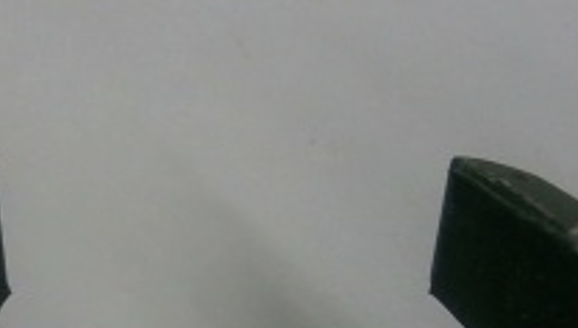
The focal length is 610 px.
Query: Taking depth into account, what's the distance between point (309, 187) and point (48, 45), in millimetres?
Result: It's about 105 millimetres.
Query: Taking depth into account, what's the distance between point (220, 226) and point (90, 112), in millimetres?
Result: It's about 60 millimetres.
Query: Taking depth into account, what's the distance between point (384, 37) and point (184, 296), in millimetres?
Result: It's about 104 millimetres.
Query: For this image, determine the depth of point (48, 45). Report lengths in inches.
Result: About 8.0 inches.
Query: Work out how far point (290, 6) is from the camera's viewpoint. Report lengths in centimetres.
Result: 21.0 centimetres, roughly.
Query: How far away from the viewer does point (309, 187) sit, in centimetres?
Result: It's about 17.1 centimetres away.
